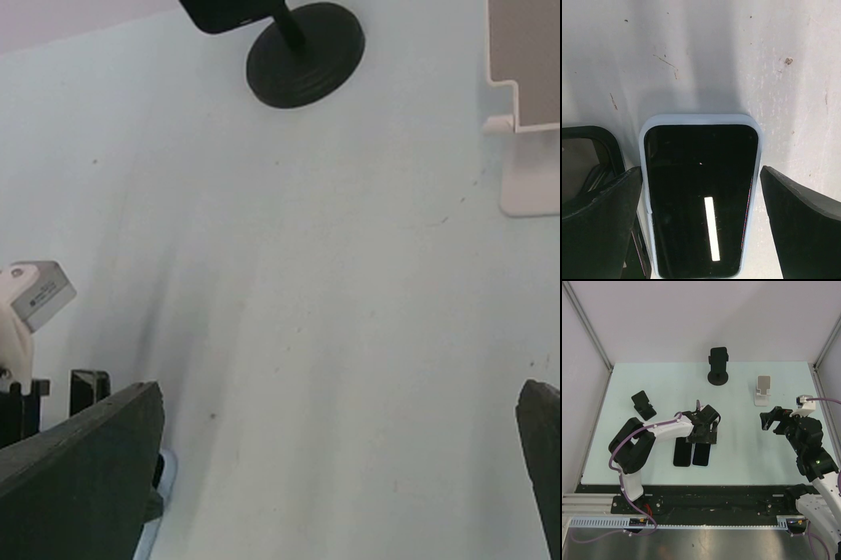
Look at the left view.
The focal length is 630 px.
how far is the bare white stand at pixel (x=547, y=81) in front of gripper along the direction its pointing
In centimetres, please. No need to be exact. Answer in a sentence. Looking down the gripper's axis, the fingertips are behind the bare white stand at pixel (x=547, y=81) by 25 cm.
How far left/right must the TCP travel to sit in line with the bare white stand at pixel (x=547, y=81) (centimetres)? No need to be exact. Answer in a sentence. Relative to the jaws, the side-to-side position of the bare white stand at pixel (x=547, y=81) is 12 cm to the right.
